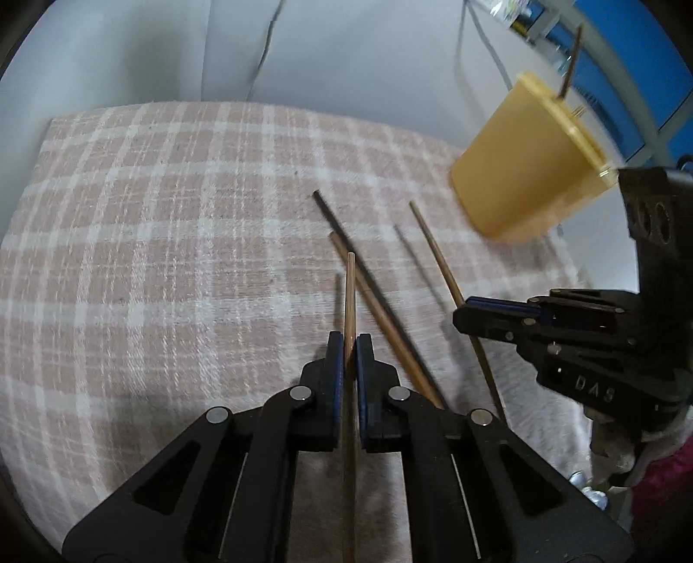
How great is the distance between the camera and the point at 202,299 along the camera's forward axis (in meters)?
0.119

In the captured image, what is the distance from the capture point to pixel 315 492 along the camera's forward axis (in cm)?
9.7

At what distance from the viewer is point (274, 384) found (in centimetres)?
11.6

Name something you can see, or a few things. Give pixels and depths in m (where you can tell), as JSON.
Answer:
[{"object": "light wooden chopstick", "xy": [349, 294], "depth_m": 0.138}, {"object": "plaid cloth", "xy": [173, 216], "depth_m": 0.129}, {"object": "yellow cup", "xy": [528, 160], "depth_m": 0.158}, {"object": "dark stick", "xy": [573, 62]}]

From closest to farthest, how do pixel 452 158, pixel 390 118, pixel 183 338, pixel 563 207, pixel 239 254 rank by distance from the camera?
pixel 183 338 < pixel 239 254 < pixel 563 207 < pixel 452 158 < pixel 390 118

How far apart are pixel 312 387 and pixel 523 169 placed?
8.17 inches

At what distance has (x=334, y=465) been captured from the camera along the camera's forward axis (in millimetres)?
107

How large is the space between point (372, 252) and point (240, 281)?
8.3 cm

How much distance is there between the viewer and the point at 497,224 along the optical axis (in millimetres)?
211

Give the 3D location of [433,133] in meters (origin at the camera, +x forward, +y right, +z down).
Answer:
(0.364, 0.135, -0.219)

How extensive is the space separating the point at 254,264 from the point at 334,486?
0.123 meters

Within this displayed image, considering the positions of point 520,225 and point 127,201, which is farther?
point 520,225

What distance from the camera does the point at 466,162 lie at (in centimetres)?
22.4

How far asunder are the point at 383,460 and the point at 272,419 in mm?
87

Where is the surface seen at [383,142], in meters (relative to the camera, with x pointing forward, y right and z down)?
(0.231, 0.034, -0.124)

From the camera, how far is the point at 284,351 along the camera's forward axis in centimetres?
12.5

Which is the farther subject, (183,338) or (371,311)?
(371,311)

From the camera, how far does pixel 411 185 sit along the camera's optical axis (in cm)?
21.7
